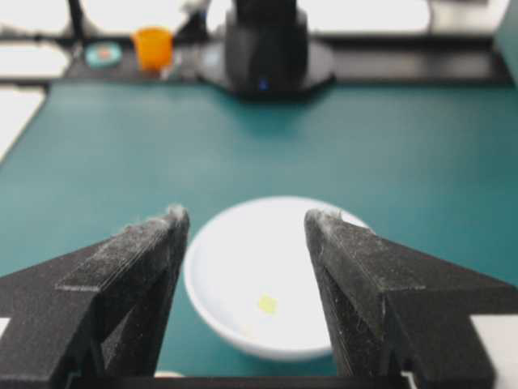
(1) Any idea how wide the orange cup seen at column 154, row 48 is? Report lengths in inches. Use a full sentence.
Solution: The orange cup seen at column 154, row 48 is approximately 2.2 in in width.
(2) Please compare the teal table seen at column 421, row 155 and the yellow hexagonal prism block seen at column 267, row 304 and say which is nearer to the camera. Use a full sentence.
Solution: Comparing the teal table seen at column 421, row 155 and the yellow hexagonal prism block seen at column 267, row 304, the smaller distance from the camera belongs to the yellow hexagonal prism block.
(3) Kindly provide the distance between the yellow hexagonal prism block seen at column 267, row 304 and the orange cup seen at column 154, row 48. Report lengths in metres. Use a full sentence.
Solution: The real-world distance between the yellow hexagonal prism block seen at column 267, row 304 and the orange cup seen at column 154, row 48 is approximately 0.503 m.
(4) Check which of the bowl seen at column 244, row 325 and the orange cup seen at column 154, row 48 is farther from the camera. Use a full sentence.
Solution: Of the bowl seen at column 244, row 325 and the orange cup seen at column 154, row 48, the camera is farther from the orange cup.
